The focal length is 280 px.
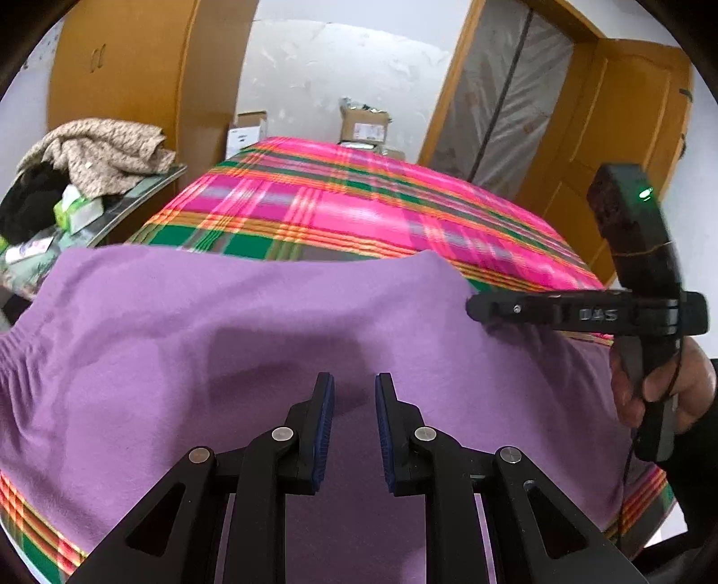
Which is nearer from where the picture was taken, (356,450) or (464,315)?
(356,450)

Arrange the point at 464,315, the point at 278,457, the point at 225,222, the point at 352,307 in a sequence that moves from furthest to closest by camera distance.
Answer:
the point at 225,222 > the point at 464,315 > the point at 352,307 > the point at 278,457

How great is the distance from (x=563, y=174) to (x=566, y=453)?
65.32 inches

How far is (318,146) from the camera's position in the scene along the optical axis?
0.50 meters

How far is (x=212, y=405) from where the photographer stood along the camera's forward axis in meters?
0.11

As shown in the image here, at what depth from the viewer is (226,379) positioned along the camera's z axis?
4.58 inches

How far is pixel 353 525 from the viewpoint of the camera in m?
0.09

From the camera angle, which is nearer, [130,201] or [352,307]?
[352,307]

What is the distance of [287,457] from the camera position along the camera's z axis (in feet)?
0.23

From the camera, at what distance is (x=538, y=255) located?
38.5 cm

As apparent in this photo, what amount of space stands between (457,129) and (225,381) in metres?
1.78

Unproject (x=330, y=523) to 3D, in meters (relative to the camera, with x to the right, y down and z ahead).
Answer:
(-0.011, 0.088, 0.088)

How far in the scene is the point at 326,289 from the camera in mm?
169

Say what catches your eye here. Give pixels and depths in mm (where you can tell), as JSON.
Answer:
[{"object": "purple garment", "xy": [224, 322], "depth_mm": 135}, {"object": "wooden wardrobe", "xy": [125, 67]}, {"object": "doorway", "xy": [506, 103], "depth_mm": 1171}]

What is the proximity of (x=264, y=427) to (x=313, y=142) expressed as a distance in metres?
0.58

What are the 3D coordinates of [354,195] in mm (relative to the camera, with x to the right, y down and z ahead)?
(-3, -146, 337)

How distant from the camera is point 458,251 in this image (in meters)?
0.30

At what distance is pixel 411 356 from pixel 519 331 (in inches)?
4.30
